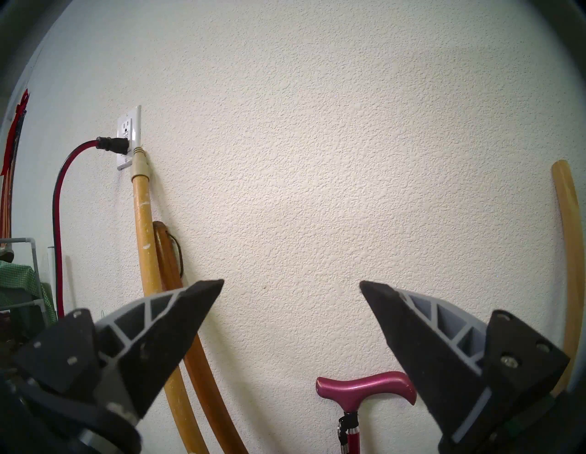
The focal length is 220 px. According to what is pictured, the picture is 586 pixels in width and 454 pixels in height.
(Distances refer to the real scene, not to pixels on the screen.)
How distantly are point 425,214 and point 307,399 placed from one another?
0.283 meters

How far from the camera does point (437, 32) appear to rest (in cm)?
22.8

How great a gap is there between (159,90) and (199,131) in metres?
0.142

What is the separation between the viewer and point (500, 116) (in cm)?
21.0

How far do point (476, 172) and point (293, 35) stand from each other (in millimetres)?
303

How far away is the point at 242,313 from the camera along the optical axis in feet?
1.006

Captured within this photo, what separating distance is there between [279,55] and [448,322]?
362 millimetres

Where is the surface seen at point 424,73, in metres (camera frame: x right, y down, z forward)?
(0.162, -0.186, 0.237)

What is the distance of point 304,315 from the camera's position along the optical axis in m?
0.280

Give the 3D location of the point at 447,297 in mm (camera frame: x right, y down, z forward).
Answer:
(176, 80, 230)

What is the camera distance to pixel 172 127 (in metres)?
0.348

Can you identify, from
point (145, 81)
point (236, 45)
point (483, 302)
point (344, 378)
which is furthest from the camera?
point (145, 81)

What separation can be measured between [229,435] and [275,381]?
0.319 ft

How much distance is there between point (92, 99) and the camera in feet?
1.428

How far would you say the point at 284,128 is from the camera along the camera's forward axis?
289 mm

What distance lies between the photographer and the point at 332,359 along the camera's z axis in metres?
0.269

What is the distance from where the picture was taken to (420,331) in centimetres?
7.0

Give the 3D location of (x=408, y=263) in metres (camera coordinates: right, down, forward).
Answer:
(0.133, 0.043, 0.244)

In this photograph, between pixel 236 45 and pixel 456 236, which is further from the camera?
pixel 236 45

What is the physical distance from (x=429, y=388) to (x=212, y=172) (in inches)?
13.13

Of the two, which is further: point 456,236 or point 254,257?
point 254,257

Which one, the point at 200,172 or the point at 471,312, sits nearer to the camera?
the point at 471,312

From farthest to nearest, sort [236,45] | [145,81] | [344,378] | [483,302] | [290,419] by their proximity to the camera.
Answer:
[145,81] > [236,45] > [290,419] > [344,378] > [483,302]
